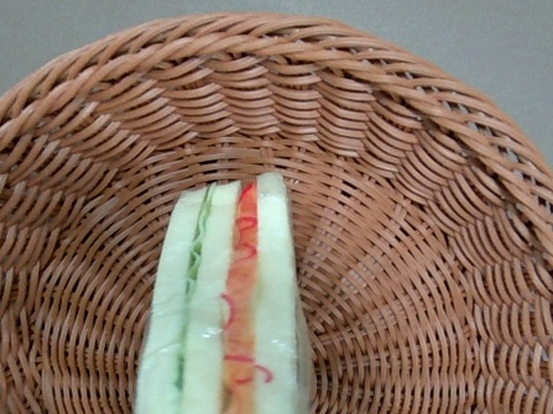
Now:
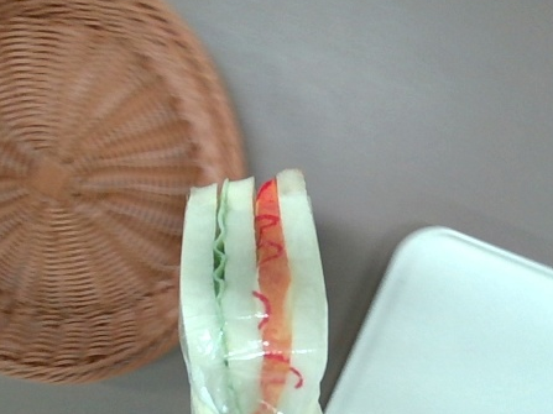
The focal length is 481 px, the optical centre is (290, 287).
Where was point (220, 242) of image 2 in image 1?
moved
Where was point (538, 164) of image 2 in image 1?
out of view
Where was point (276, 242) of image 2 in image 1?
moved
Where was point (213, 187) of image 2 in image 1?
moved
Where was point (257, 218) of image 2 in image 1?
moved
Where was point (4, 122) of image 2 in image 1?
hidden
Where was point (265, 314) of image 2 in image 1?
moved
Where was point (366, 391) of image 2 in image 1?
out of view
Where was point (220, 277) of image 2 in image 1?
moved
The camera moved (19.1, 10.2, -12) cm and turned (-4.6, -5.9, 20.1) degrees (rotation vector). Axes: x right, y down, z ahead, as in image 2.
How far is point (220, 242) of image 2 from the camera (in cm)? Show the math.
In image 1: it moved, so can't triangulate
Estimated depth ≈ 16.3 cm
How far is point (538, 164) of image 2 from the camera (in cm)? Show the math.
In image 1: out of view, so can't triangulate
Estimated depth ≈ 35.3 cm
